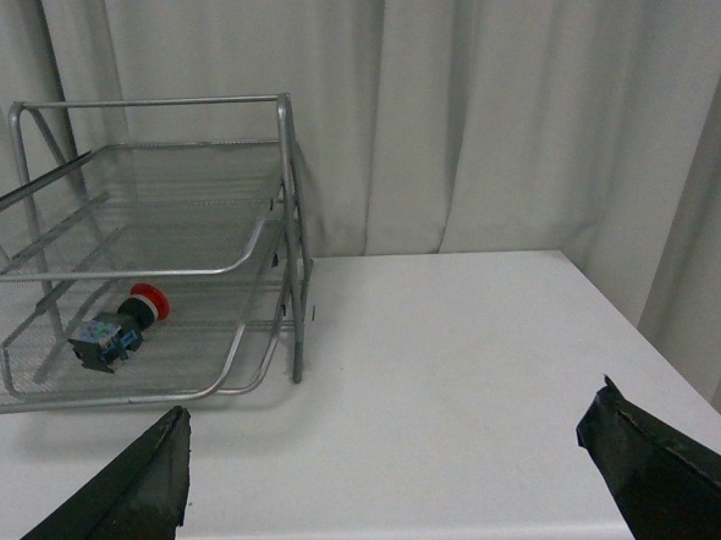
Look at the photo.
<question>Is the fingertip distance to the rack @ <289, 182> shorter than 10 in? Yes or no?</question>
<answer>No.</answer>
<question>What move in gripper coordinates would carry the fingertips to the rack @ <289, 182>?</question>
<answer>1.9 in to the left; 2.6 in down; 15.1 in forward.</answer>
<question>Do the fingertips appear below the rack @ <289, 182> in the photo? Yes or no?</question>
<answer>Yes.</answer>
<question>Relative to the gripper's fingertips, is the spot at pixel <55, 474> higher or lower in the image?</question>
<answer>Lower.</answer>
